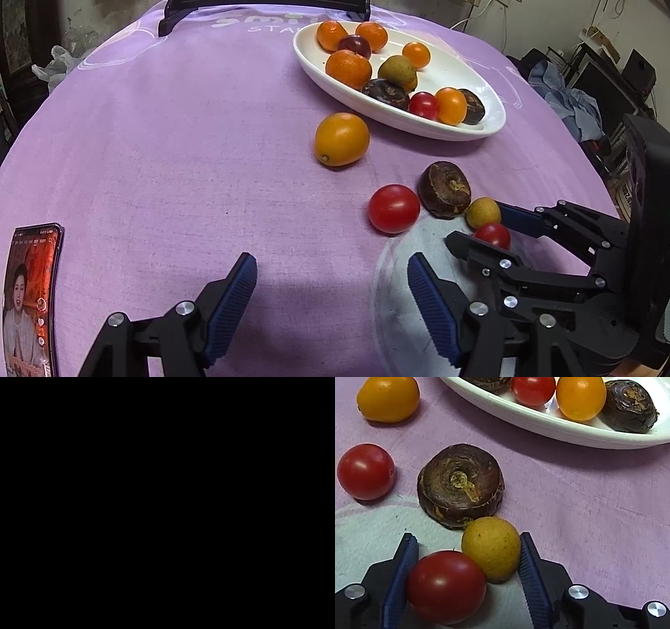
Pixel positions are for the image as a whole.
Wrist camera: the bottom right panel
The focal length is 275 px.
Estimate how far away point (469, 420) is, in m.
0.182
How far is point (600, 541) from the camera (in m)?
0.130
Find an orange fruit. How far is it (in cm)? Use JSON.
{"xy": [388, 395], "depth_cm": 16.1}
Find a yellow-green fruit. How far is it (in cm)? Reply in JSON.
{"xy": [491, 554], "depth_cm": 10.5}
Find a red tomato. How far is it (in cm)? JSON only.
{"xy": [445, 586], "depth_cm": 9.1}
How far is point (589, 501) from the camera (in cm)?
14.5
